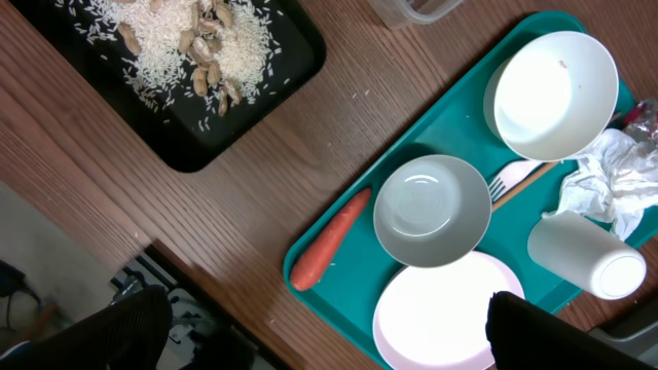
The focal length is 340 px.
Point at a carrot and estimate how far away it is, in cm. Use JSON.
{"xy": [309, 268], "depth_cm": 36.0}
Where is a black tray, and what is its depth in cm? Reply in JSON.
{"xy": [188, 147], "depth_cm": 34.6}
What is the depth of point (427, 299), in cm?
41.1
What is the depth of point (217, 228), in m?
0.373
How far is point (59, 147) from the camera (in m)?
0.340
